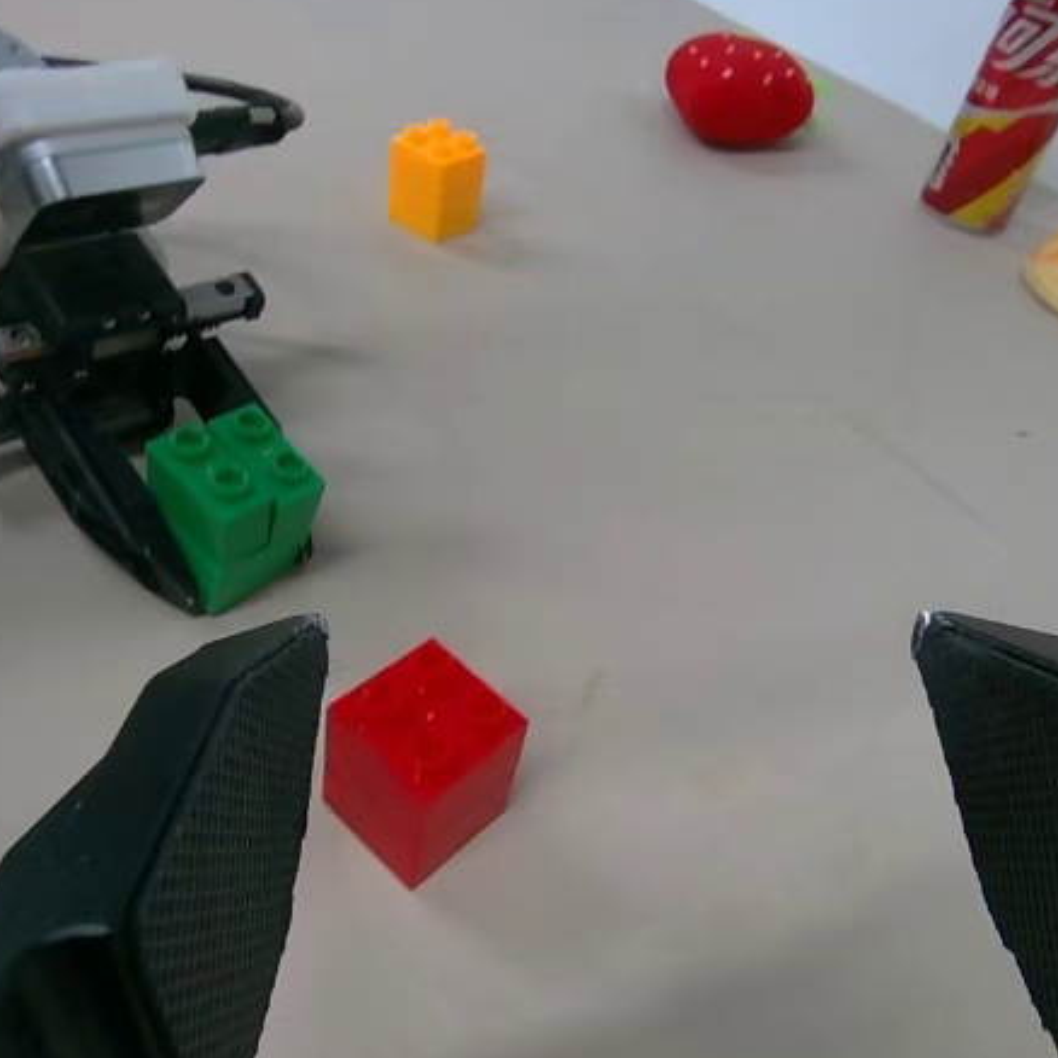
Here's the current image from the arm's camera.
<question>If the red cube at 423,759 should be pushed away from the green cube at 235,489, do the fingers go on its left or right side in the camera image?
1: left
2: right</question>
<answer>1</answer>
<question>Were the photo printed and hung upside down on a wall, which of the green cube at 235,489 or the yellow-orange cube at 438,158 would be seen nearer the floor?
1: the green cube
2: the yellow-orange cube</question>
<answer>2</answer>
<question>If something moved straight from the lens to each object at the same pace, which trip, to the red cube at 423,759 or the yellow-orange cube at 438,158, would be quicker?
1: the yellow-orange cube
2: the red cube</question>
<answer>2</answer>
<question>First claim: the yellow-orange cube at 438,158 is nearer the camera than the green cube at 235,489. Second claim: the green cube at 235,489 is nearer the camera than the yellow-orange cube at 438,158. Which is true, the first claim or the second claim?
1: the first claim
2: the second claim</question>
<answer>2</answer>
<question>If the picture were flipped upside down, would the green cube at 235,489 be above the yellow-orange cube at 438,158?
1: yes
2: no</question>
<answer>1</answer>
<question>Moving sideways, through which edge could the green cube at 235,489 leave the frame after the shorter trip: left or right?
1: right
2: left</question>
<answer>2</answer>
